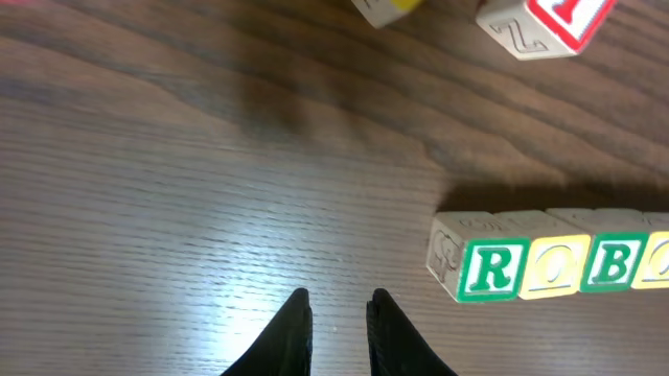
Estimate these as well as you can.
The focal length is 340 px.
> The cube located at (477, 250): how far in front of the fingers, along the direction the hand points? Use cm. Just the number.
4.1
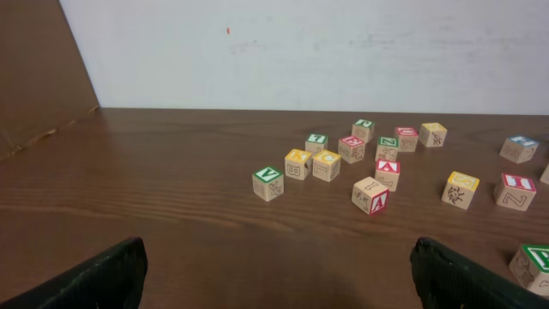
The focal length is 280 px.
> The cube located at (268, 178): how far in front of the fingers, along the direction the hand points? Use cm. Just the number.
23.5
